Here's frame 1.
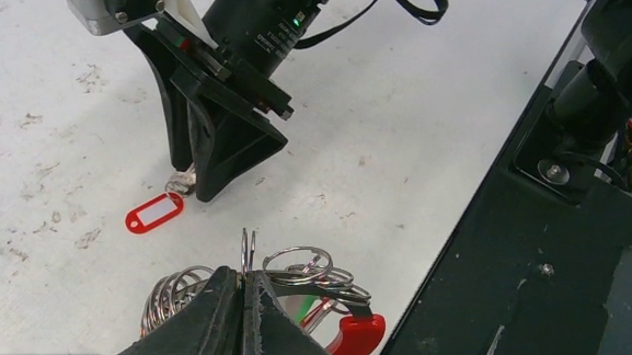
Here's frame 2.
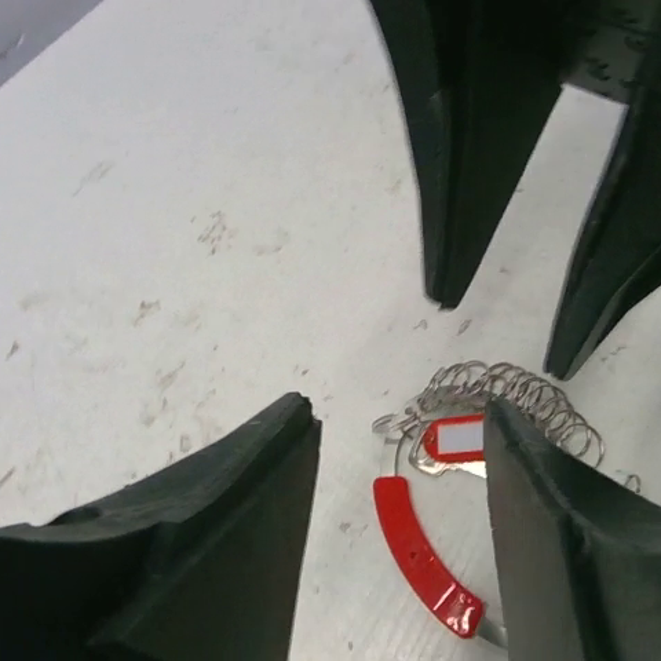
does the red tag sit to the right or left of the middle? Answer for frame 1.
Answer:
left
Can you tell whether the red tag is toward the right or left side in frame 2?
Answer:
right
